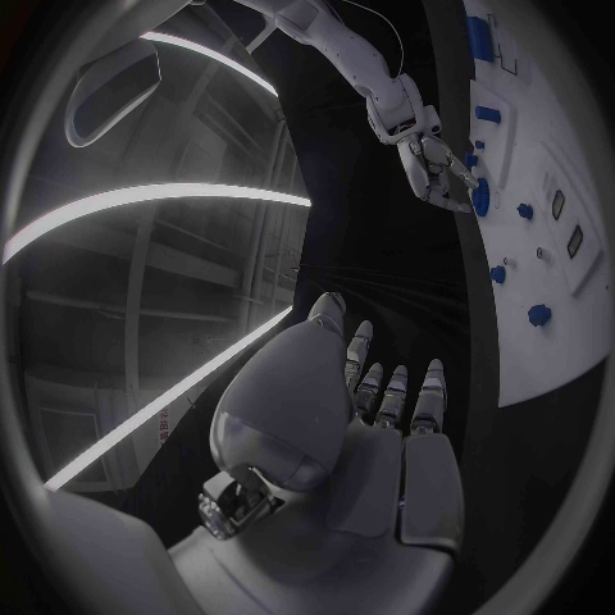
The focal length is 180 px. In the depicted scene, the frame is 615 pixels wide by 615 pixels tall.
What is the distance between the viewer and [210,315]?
2.067 m

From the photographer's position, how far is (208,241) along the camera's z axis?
1.938 m

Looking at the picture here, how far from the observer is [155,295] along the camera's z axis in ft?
5.082

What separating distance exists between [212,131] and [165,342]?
237.9cm

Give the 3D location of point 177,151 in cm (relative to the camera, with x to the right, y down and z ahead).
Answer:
(-164.6, -154.6, 144.9)

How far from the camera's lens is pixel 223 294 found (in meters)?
2.213

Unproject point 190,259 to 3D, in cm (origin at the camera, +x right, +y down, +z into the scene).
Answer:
(-136.6, -44.0, 167.7)

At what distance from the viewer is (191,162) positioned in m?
1.624

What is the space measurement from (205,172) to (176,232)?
76.9 centimetres

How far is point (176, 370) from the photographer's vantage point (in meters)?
1.877

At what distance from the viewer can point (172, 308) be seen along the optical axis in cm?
171.6

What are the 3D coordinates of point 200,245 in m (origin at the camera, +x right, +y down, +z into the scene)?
(-1.381, -0.629, 1.883)

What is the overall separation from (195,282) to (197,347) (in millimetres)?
729

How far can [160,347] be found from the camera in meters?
1.716

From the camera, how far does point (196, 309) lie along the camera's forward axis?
6.402ft

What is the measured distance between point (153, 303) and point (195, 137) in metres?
1.776
